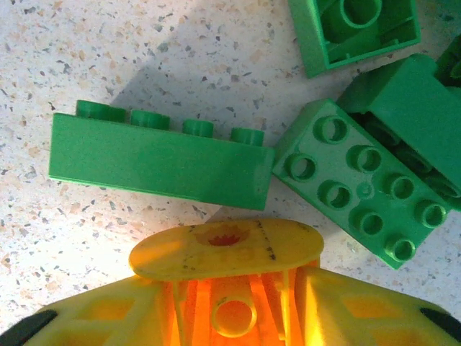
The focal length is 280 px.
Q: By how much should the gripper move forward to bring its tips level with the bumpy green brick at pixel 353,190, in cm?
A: 1.8 centimetres
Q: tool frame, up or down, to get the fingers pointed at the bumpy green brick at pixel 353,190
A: up
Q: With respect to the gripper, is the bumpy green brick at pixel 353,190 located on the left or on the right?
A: right
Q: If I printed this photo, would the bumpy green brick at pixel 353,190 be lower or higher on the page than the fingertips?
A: higher
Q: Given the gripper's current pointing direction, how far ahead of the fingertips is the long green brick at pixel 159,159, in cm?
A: 0.6 centimetres
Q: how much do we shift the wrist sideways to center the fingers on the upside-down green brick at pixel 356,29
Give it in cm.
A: 3.8 centimetres right
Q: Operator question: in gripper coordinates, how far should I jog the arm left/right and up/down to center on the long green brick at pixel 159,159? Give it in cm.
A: 2.2 centimetres left, 4.1 centimetres up
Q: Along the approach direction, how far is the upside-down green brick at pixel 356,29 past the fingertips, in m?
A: 0.031 metres
